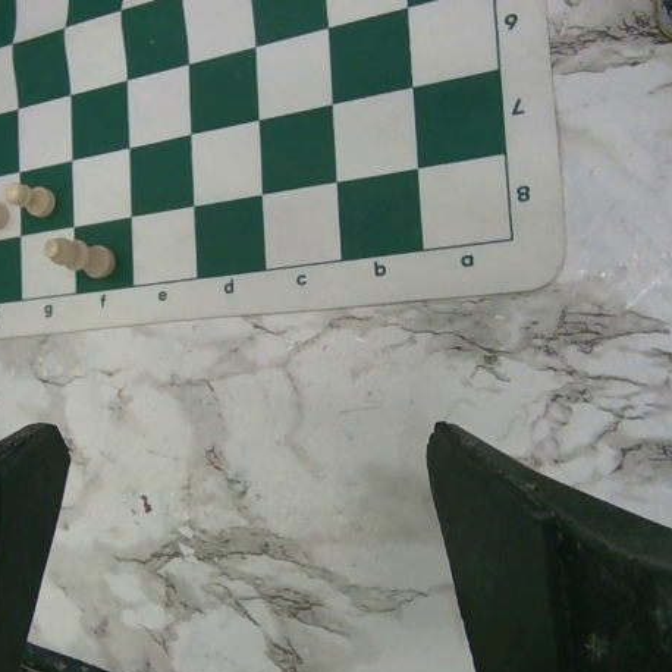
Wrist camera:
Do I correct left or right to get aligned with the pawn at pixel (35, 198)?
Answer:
left
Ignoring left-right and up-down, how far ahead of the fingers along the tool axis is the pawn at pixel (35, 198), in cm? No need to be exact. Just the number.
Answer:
21
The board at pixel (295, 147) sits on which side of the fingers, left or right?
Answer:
right
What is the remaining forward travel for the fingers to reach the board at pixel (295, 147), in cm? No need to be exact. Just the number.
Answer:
19
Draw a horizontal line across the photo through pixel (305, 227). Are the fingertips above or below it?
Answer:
below
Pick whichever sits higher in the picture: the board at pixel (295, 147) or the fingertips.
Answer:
the board at pixel (295, 147)
